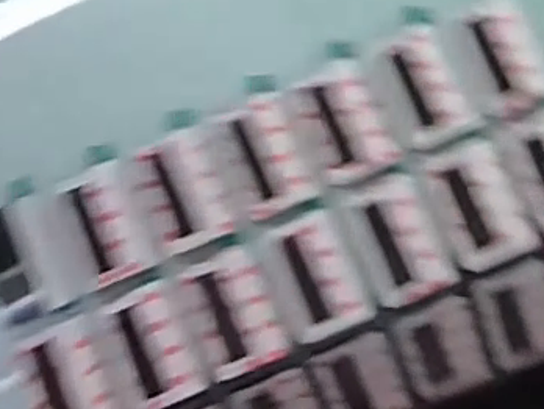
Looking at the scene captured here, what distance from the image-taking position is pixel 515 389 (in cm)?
63.6

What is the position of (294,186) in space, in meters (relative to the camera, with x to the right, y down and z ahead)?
(0.011, -0.008, 0.425)

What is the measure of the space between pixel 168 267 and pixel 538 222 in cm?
17.2

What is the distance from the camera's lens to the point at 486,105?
1.375ft

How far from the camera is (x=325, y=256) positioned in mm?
417

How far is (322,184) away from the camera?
0.422 m

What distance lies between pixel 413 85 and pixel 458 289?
0.320 ft

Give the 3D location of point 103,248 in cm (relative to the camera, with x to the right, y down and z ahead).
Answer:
(-7.7, 2.0, 42.3)

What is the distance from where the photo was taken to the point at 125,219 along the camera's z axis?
426 millimetres

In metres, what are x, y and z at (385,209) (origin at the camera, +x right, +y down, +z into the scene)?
(0.053, 0.003, 0.419)

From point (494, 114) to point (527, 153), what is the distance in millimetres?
24

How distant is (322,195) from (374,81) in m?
0.059

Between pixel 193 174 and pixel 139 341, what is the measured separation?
0.262ft

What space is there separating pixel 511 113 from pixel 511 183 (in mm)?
33

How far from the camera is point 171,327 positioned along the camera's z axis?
420mm

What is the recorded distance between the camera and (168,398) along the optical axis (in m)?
0.416

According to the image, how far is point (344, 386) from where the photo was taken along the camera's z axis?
17.01 inches

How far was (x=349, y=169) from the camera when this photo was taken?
0.417 meters
